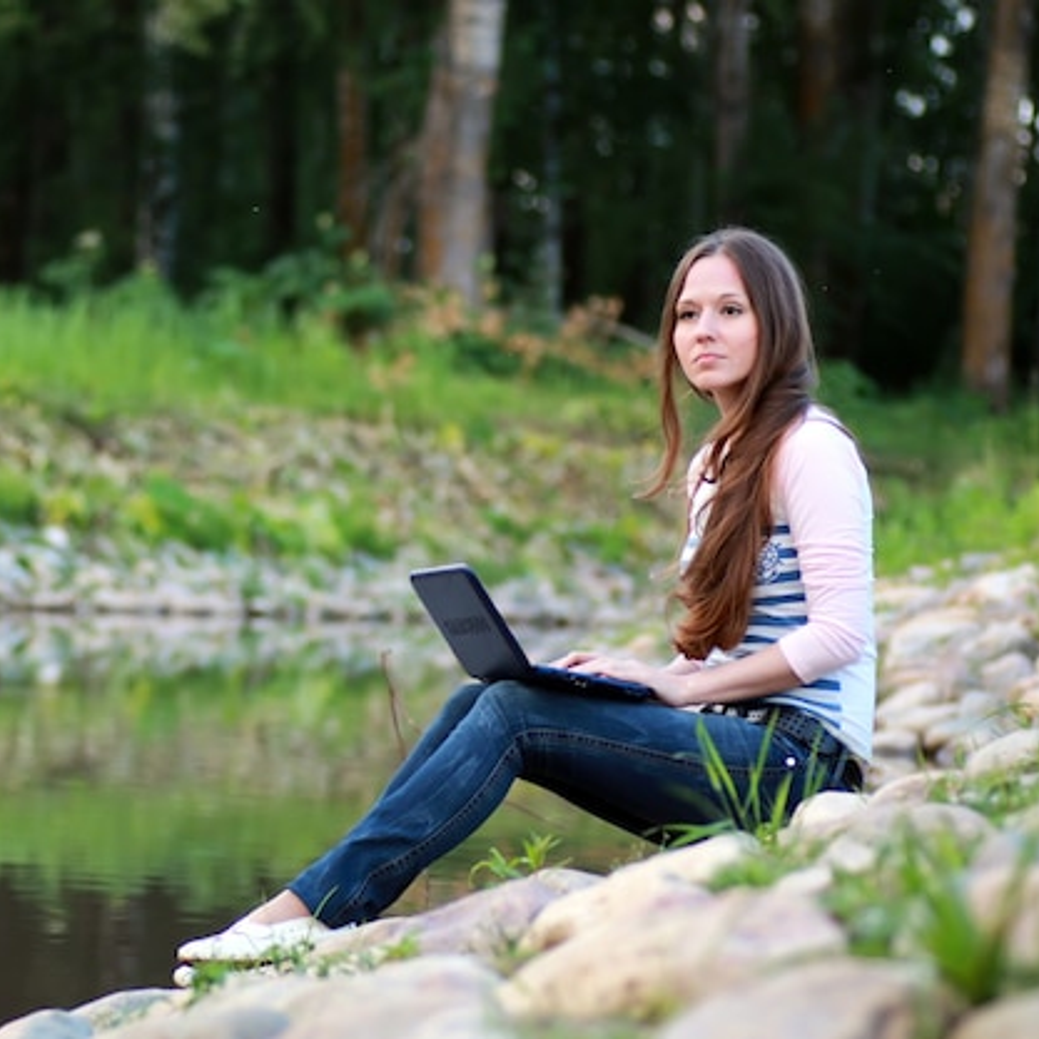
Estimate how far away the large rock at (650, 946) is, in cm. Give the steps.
Edge pixels: (502, 1005), (833, 917)
Real size ≈ 35.0 cm
Size in pixels = √((833 − 502)² + (1005 − 917)²) = 342 px
Focal length ≈ 5100 px
Distance from the camera = focal length × real size ÷ size in pixels = 5100 × 35.0 ÷ 342 = 521.9 cm
